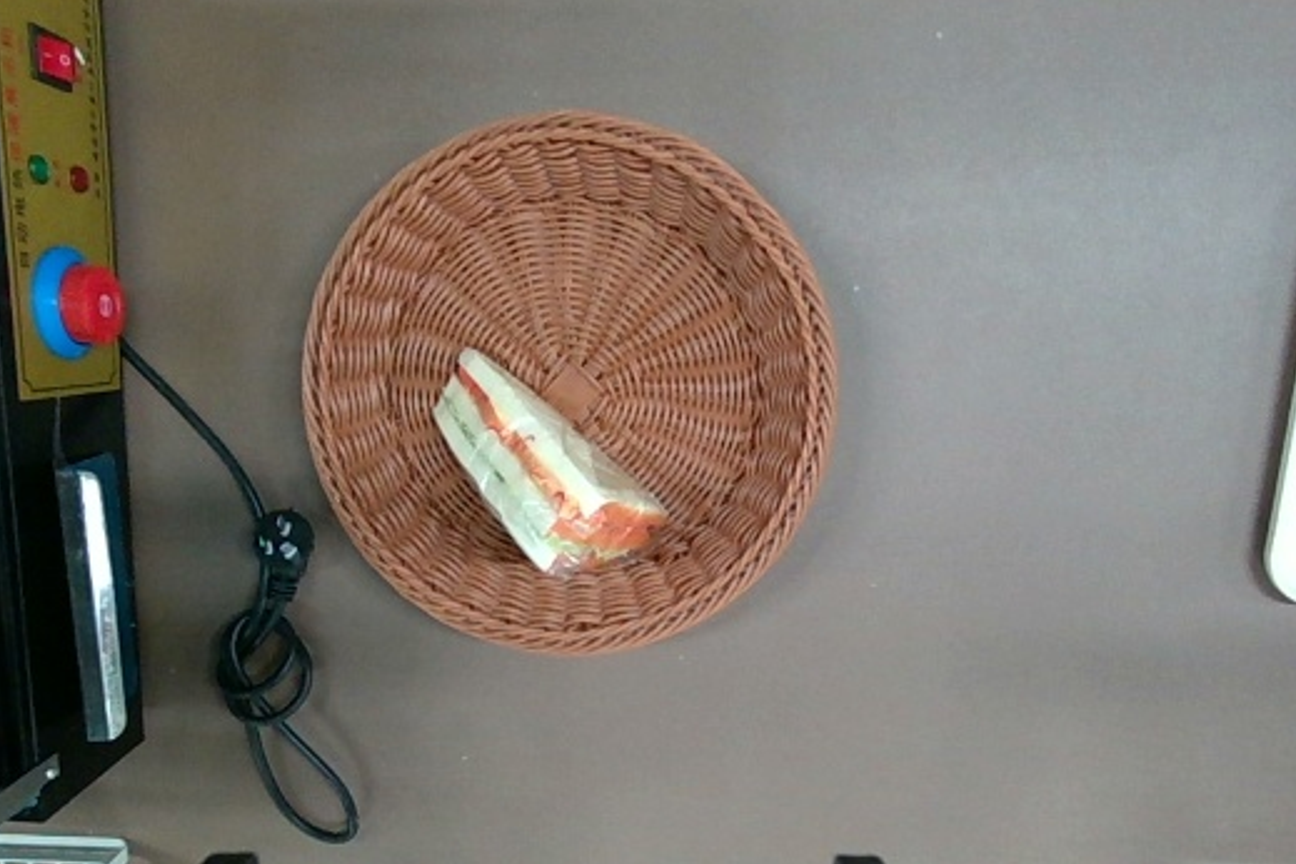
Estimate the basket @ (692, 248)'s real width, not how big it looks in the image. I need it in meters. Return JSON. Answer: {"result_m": 0.29}
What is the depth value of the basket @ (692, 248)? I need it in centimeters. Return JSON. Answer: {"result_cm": 55}
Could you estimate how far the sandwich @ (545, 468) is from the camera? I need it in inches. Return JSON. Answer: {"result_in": 19}
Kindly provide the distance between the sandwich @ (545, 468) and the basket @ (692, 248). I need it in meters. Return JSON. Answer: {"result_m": 0.16}
